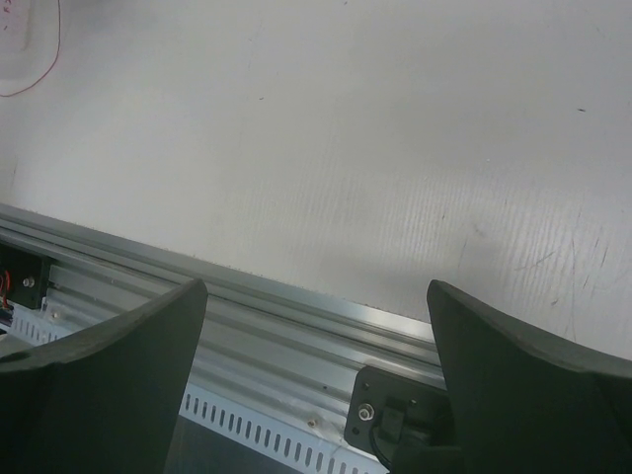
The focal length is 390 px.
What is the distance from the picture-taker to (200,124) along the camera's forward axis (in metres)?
0.396

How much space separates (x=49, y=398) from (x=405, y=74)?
326 millimetres

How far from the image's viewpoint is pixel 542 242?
0.283 m

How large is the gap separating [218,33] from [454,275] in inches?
12.87

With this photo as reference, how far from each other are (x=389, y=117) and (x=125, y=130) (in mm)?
301

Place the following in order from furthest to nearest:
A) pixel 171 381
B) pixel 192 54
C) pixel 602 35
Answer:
pixel 192 54 → pixel 602 35 → pixel 171 381

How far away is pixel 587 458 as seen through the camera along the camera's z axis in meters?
0.065

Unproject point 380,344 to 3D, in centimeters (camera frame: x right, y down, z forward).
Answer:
(5.4, 8.7, 32.8)

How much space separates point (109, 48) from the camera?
1.458 ft

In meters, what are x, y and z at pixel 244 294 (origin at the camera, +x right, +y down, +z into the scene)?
(-0.071, 0.051, 0.377)

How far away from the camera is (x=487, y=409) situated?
0.096 m

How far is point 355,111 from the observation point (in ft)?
1.098

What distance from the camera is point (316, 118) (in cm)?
34.8

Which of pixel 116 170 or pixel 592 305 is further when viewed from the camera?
pixel 116 170

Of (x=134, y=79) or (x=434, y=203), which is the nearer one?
(x=434, y=203)

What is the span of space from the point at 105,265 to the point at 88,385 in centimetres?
42.4

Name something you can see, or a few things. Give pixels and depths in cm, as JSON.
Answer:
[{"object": "aluminium rail", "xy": [276, 306], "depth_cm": 36.4}]

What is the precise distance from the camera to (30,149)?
1.635 ft
